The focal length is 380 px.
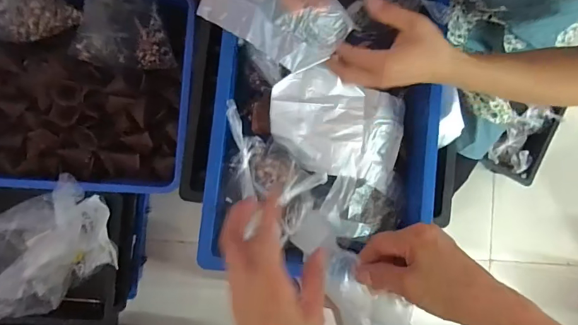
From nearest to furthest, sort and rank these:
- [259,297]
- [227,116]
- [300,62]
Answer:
[259,297] < [300,62] < [227,116]

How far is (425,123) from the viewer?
52.7 cm

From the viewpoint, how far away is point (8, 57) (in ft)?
2.881

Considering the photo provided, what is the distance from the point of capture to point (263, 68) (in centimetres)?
54.4

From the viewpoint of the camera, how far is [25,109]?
91.4cm

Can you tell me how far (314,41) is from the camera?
396mm

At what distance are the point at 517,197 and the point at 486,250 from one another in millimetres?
192

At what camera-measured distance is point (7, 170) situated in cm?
91.4

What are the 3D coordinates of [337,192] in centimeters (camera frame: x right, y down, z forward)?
(7.1, 4.1, 54.6)

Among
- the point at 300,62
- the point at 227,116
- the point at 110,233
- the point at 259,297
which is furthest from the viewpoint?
the point at 110,233

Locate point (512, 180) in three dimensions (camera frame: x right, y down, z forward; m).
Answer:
(0.696, 0.053, 1.174)

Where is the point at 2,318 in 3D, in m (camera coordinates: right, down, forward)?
(-0.620, 0.333, 0.856)

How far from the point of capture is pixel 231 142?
20.92 inches

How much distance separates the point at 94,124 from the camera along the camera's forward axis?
914 millimetres

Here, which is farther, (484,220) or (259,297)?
(484,220)

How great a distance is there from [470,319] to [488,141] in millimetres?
476

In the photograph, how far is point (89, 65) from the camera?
87.4 centimetres

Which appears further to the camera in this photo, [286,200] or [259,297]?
[286,200]

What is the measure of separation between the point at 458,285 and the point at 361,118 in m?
0.278

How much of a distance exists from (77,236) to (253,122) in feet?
1.868

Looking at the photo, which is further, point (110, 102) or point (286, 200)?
point (110, 102)

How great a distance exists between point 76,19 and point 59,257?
53.2 cm

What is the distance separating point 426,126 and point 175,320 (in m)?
0.932
